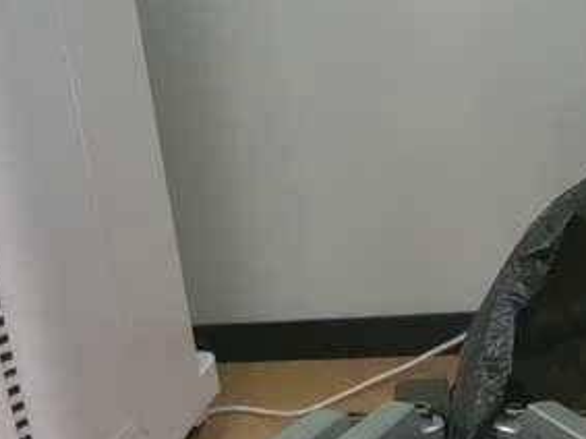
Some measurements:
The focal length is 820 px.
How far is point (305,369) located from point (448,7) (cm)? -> The distance of point (305,369) from point (448,7) is about 51.9 centimeters.
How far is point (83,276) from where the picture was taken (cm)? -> The distance between the camera and point (83,276) comes out to 71.0 centimeters.
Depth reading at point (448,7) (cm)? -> The camera depth at point (448,7) is 98.8 centimeters.
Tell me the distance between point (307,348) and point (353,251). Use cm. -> The actual distance between point (307,348) and point (353,251) is close to 15.6 centimeters.
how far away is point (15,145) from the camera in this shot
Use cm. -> Measured from the camera, point (15,145) is 63.6 centimeters away.
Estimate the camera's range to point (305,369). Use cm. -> Seen from the camera, point (305,369) lies at a depth of 113.0 centimeters.
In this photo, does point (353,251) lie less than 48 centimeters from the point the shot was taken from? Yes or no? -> no
